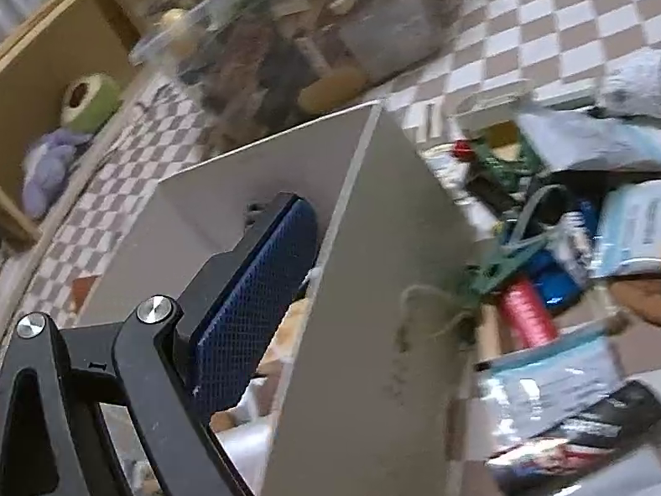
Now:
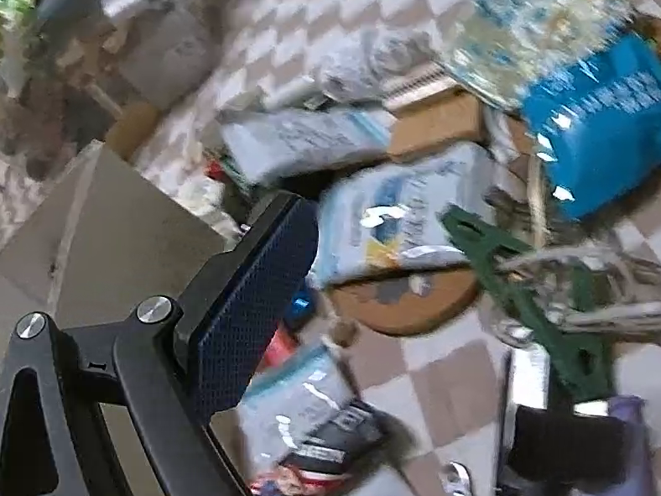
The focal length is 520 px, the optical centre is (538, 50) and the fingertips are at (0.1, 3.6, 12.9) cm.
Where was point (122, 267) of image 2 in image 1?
[388, 224]
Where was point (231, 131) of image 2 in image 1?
[525, 119]
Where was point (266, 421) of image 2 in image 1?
[516, 397]
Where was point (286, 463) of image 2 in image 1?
[547, 436]
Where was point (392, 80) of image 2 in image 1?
out of view
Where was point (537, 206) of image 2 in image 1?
out of view
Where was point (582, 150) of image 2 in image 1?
out of view
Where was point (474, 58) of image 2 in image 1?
out of view
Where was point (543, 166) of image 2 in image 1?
out of view
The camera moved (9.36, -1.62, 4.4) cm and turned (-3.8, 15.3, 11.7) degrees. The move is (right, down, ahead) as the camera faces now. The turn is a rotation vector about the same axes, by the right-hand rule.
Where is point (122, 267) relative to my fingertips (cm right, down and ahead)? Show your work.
In image 1: (388, 224)
Lens distortion: too large to triangulate
Depth ~ 18.7 cm
Right of the camera ~ -21.6 cm
Down from the camera ~ 11.3 cm
From the fingertips = (right, down, depth) - fingertips = (-21.6, 11.3, 18.7) - (0.1, 3.6, 12.9) = (-21.7, 7.7, 5.8) cm
Would closing now pinch that exact spot? no
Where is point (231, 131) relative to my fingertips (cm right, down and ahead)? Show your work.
In image 1: (525, 119)
Lens distortion: too large to triangulate
Depth ~ 25.9 cm
Right of the camera ~ -17.7 cm
Down from the camera ~ 4.7 cm
From the fingertips = (right, down, depth) - fingertips = (-17.7, 4.7, 25.9) - (0.1, 3.6, 12.9) = (-17.8, 1.1, 13.0) cm
Would closing now pinch that exact spot? no
